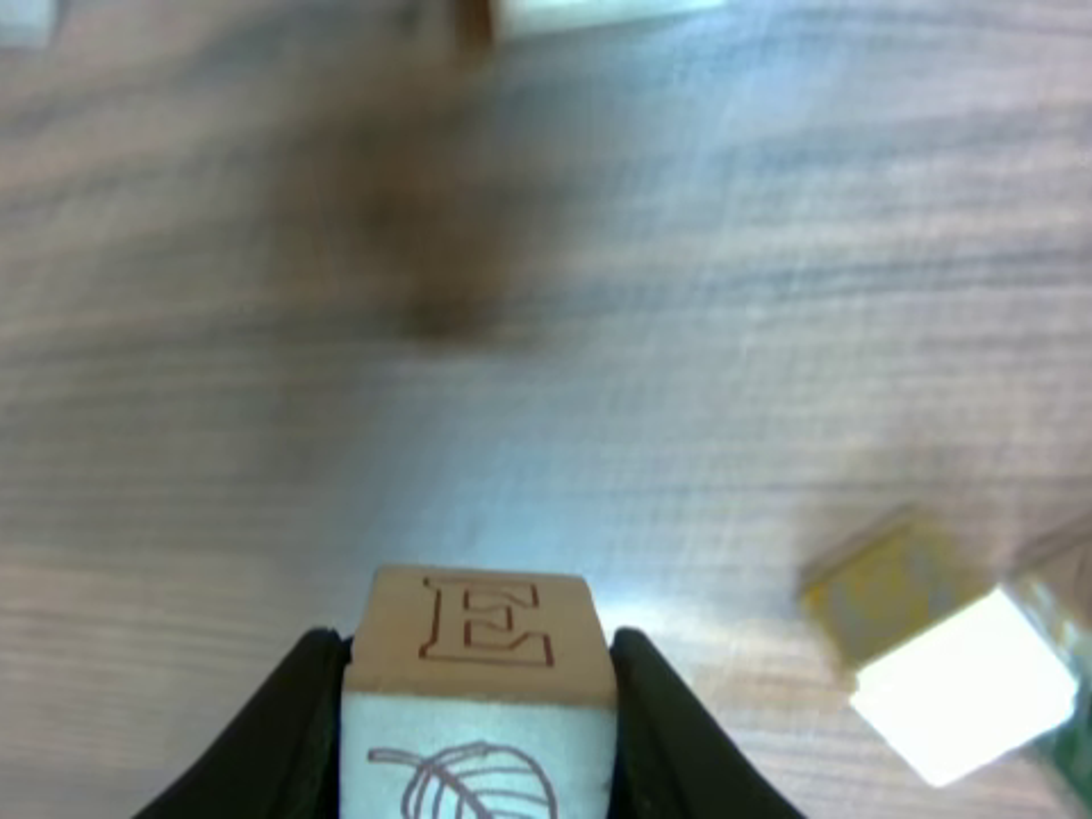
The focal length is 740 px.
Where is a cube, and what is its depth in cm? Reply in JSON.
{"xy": [478, 713], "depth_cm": 7.7}
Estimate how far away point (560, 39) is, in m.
0.122
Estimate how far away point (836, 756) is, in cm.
18.1
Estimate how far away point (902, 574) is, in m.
0.149
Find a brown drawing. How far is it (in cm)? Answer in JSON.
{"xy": [483, 781], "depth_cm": 7.9}
